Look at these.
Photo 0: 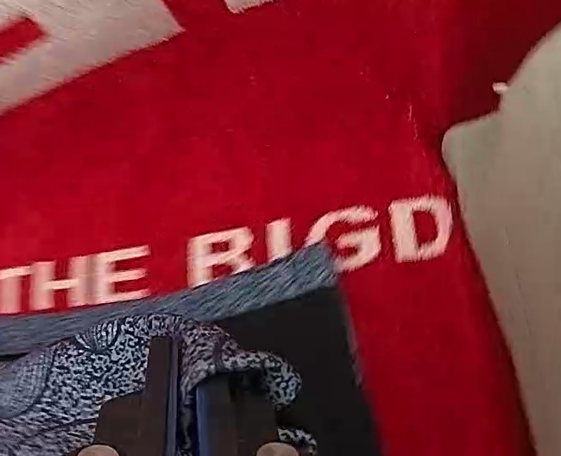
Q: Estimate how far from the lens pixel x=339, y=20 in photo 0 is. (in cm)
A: about 19.3 cm
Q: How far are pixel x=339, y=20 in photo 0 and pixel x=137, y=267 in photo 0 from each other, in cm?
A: about 13.6 cm
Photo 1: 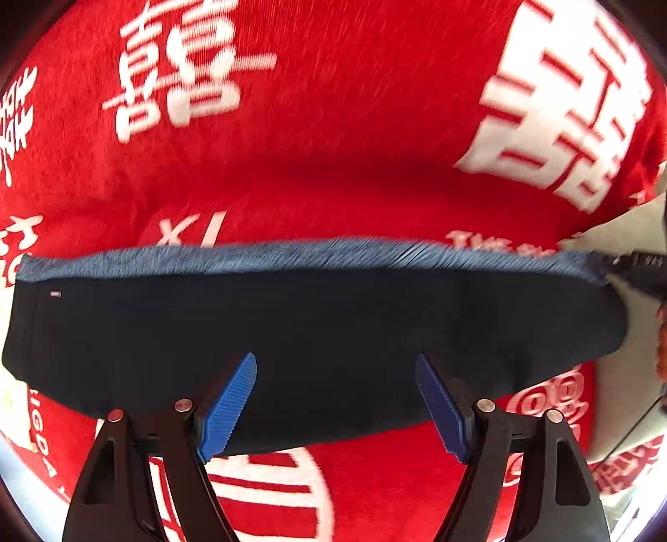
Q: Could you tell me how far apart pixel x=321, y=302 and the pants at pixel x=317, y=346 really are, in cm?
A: about 4.1 cm
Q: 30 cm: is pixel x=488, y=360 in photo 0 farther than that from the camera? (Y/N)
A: N
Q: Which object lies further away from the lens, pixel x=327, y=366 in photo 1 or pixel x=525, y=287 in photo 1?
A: pixel x=525, y=287 in photo 1
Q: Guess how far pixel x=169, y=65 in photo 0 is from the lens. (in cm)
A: about 20.6 cm
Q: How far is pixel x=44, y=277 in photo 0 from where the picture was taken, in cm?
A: about 24.1 cm
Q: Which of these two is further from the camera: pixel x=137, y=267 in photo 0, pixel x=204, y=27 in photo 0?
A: pixel x=137, y=267 in photo 0
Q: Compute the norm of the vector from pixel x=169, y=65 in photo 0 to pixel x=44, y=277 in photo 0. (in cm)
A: about 12.0 cm
